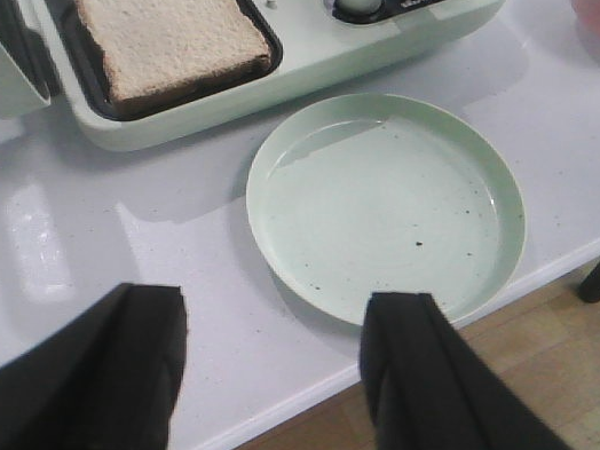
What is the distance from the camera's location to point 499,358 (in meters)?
1.187

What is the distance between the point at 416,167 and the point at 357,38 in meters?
0.102

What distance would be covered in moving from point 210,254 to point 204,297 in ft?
0.098

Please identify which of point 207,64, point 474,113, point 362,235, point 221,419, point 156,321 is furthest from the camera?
point 474,113

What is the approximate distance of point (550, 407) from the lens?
3.766 feet

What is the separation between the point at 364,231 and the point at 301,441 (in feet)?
2.445

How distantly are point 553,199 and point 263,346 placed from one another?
0.232 metres

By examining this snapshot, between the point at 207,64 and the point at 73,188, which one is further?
the point at 73,188

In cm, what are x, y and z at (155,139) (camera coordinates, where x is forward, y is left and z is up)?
(37.0, 9.7, 5.7)

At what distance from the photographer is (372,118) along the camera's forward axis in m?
0.429

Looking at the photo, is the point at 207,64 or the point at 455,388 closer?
the point at 455,388

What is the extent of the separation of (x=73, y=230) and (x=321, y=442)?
776 mm

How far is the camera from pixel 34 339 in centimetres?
33.7

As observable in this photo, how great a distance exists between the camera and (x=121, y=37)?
355 mm

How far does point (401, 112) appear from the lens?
42.6cm

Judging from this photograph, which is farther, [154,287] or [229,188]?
[229,188]

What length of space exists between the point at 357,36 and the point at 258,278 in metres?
0.187

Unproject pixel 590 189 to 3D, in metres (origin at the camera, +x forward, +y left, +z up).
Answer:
(0.416, -0.209, 0.026)

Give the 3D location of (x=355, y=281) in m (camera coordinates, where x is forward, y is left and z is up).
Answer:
(0.363, -0.035, -0.036)

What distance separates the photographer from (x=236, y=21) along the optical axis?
373 mm

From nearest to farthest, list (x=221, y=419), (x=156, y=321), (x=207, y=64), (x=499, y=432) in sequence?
(x=499, y=432) < (x=156, y=321) < (x=221, y=419) < (x=207, y=64)

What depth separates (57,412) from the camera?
0.075 metres

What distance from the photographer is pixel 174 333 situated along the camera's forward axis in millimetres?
104
